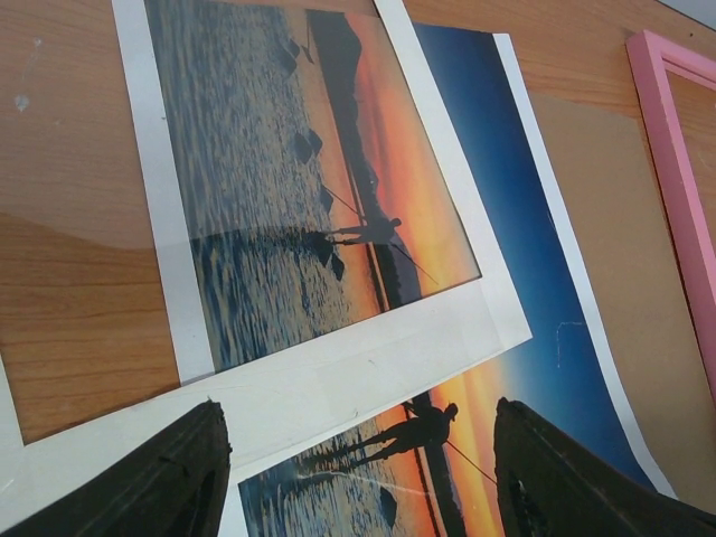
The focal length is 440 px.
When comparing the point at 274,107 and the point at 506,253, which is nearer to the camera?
the point at 274,107

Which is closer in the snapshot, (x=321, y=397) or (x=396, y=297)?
(x=321, y=397)

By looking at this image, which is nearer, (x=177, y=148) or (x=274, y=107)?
(x=177, y=148)

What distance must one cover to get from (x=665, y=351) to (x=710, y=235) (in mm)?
167

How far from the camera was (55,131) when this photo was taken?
206 millimetres

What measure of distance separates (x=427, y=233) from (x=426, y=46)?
15.2 centimetres

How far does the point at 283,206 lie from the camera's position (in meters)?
0.247

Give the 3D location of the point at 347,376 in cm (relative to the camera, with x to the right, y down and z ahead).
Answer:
(-0.4, 5.8, 23.7)

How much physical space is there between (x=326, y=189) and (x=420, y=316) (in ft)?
0.310

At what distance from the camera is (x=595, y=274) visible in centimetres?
34.5

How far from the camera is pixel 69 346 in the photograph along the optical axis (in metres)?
0.188

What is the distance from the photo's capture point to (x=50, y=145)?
0.204 metres

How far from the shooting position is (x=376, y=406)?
24.0 centimetres

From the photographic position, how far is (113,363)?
0.635ft

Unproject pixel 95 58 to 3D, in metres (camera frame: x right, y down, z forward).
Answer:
(-0.133, -0.108, 0.222)

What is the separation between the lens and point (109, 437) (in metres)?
0.186

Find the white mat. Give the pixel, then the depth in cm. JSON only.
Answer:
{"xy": [369, 360], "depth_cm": 24.4}

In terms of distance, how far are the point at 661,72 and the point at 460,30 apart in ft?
0.813
